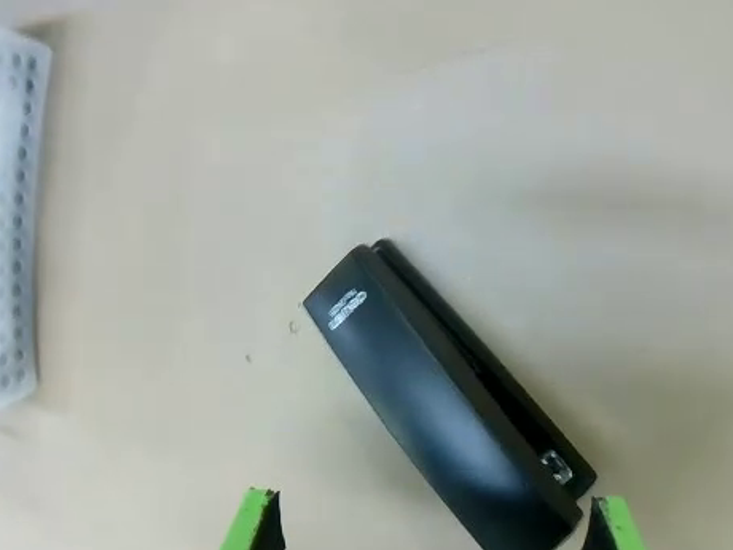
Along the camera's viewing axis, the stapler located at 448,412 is 0.160m out.
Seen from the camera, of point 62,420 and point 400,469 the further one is point 62,420.
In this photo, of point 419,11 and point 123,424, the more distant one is point 123,424.
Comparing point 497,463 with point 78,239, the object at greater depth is point 78,239.
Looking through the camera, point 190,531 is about 0.261m away.
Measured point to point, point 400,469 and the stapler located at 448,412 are 0.072m apart.
